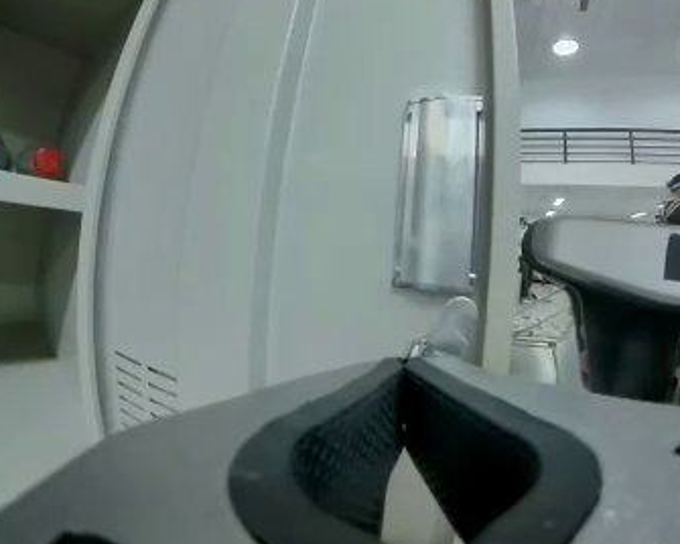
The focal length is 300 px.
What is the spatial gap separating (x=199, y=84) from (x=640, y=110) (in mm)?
7209

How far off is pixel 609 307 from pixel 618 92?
23.457 feet

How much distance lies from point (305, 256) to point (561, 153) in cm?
693.8

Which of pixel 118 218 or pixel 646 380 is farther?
pixel 118 218

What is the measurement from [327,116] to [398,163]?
0.046 m

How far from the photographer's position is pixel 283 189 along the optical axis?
154mm

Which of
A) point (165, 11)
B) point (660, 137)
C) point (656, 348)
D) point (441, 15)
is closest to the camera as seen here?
point (656, 348)

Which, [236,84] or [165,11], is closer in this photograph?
[236,84]

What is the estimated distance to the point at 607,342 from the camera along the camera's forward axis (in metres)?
0.108

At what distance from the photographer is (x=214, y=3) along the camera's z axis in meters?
0.167

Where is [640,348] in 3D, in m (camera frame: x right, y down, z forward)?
(0.125, 0.040, 0.096)

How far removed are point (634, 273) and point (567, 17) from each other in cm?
594.0

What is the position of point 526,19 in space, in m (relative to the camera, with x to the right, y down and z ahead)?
(2.974, -4.100, 3.330)

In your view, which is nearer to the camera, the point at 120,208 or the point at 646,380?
the point at 646,380

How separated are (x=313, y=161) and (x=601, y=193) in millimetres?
6707

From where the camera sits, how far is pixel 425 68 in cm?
12.9

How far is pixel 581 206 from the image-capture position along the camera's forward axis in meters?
4.736

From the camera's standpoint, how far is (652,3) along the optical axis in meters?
1.882

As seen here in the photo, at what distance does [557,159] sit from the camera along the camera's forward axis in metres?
4.973

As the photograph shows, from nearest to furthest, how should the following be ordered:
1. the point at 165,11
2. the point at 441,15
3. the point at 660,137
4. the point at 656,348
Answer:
the point at 656,348 < the point at 441,15 < the point at 165,11 < the point at 660,137

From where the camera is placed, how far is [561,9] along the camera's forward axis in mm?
2845

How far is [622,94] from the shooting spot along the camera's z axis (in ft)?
12.097

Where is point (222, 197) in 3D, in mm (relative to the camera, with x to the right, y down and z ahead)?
(-62, -37, 154)
